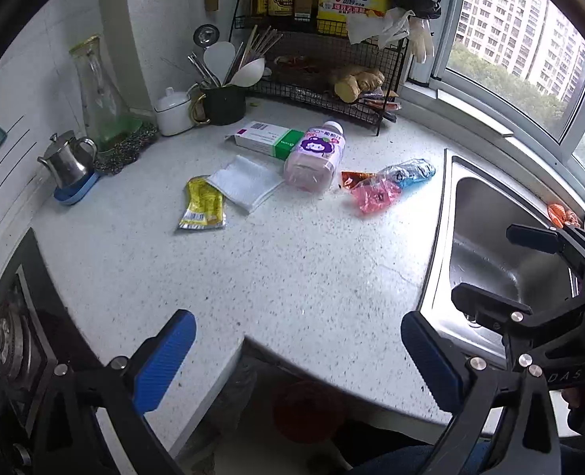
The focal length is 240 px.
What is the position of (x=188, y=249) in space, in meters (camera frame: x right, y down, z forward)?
(-0.127, 0.015, 0.278)

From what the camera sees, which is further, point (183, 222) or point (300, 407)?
point (300, 407)

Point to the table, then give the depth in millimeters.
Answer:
[293, 260], 274 millimeters

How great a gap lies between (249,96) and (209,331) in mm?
522

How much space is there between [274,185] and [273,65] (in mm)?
373

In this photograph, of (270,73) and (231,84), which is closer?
(231,84)

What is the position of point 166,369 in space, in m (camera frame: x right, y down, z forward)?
(-0.050, 0.052, 0.076)

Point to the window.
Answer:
(519, 50)

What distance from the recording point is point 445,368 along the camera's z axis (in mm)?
64

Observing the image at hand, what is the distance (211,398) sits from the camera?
20.4cm

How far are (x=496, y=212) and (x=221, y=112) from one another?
638 millimetres

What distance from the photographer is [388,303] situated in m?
0.24

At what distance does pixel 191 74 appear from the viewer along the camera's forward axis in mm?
408

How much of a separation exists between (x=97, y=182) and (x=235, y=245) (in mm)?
342

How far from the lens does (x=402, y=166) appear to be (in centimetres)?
32.0

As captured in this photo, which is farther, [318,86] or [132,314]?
[318,86]

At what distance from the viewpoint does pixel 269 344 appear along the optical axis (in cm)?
22.1

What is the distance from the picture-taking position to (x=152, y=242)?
0.28 meters

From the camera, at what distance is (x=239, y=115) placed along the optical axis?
434 millimetres
